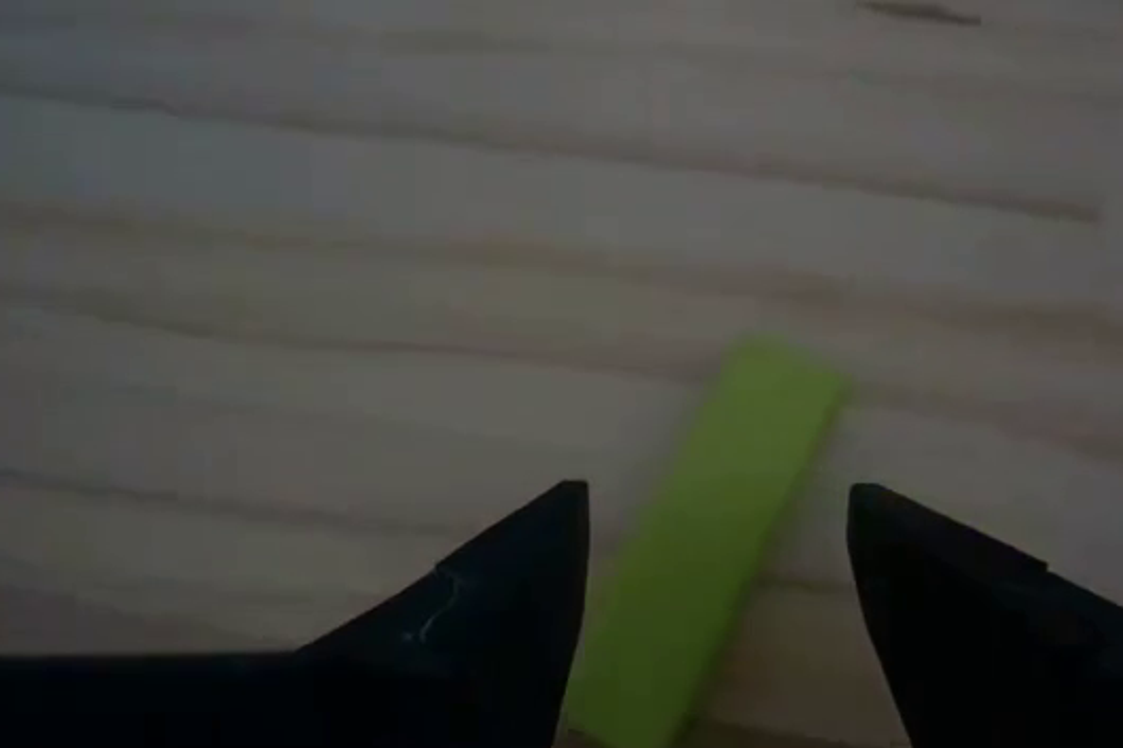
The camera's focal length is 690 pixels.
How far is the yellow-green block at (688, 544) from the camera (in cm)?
12.3
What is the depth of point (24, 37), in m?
0.194
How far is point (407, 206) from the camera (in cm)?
16.6
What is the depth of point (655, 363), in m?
0.148
